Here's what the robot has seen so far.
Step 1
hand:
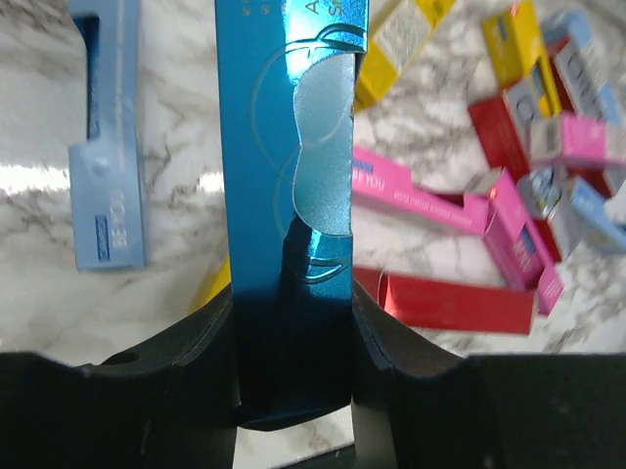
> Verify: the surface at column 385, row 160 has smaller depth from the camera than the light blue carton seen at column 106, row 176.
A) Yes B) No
B)
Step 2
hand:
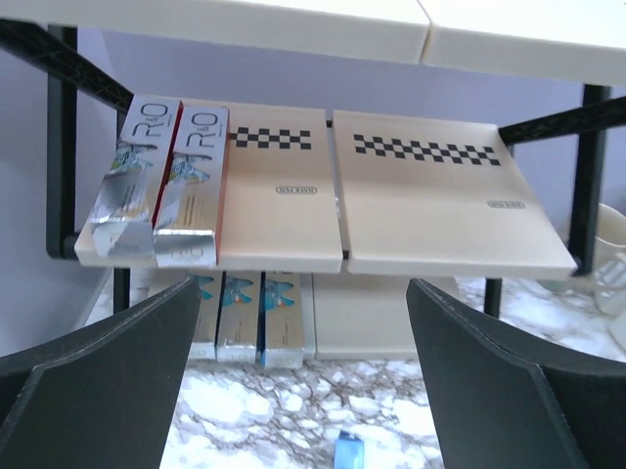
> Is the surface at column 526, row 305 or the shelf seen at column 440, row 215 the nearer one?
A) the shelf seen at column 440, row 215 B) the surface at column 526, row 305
A)
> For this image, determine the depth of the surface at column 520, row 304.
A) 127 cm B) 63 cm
B)
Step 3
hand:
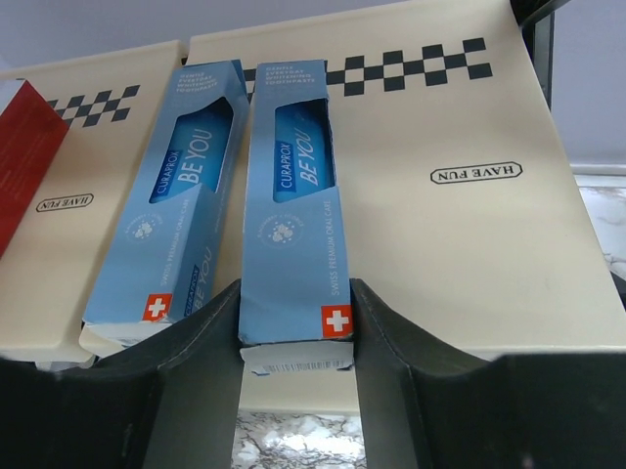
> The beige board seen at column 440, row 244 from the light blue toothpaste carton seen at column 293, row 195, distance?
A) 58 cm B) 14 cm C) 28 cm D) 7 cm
D)
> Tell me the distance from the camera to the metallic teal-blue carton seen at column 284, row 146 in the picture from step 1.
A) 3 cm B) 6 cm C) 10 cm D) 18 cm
C)
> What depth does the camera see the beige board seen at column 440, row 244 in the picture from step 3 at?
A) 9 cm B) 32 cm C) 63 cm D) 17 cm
D)
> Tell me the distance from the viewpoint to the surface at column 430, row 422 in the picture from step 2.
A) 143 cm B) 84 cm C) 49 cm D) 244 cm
C)
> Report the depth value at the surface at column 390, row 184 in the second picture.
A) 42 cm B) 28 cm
A)
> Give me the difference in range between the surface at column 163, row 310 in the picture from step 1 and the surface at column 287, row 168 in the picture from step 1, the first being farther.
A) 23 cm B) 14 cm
B)
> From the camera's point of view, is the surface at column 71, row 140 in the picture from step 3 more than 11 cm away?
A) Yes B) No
A)
